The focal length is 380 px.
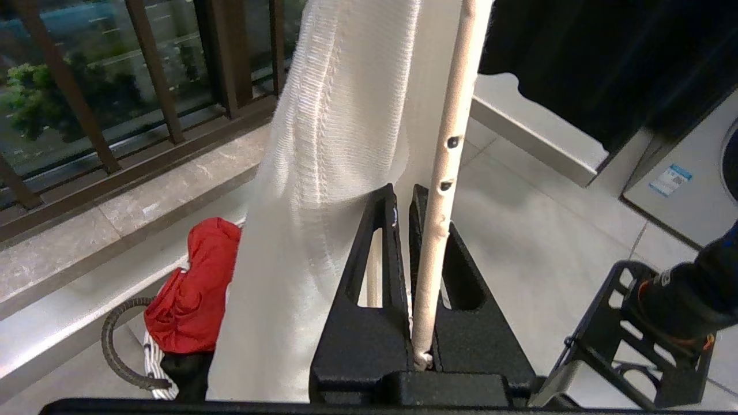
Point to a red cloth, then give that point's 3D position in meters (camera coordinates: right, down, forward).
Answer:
(192, 288), at (-0.263, 0.112, 0.556)

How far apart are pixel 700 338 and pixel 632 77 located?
395mm

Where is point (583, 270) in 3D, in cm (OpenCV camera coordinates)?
(69.6, 18.7, 120.8)

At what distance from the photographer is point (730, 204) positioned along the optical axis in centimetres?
118.8

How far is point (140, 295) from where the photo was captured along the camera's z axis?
0.84m

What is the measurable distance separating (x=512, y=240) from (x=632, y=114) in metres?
0.66

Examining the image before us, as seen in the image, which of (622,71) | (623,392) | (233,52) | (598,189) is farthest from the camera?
(598,189)

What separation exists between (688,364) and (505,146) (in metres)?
1.12

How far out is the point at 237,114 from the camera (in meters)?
0.85

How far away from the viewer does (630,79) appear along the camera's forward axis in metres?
0.59

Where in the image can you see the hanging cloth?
(322, 143)

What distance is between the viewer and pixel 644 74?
0.58 metres

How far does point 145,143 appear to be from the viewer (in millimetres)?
772

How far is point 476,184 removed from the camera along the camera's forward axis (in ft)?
4.44

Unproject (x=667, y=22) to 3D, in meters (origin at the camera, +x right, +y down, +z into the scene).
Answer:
(0.428, -0.274, 0.532)

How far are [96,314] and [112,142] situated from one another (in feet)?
1.21

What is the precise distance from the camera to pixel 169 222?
762 millimetres

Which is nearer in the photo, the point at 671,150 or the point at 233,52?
the point at 233,52

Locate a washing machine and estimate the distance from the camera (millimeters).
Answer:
[680, 173], 1249 millimeters

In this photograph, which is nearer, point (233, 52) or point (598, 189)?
point (233, 52)
